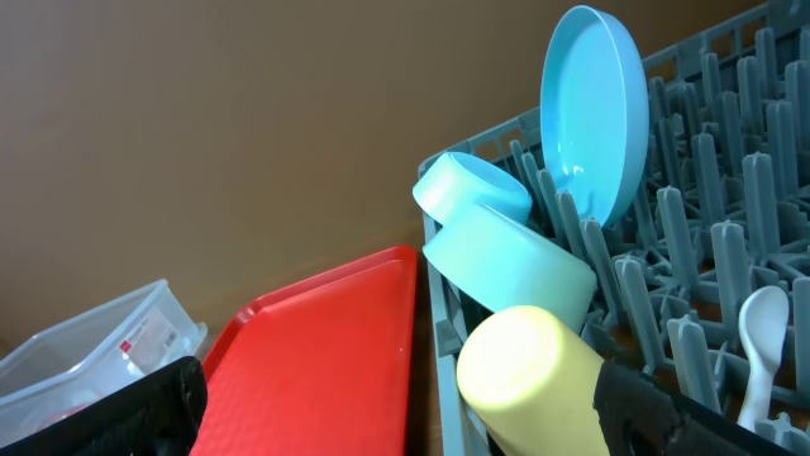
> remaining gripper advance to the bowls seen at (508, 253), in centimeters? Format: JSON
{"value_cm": 13.4}
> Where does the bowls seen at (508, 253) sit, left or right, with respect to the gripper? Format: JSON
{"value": "right"}
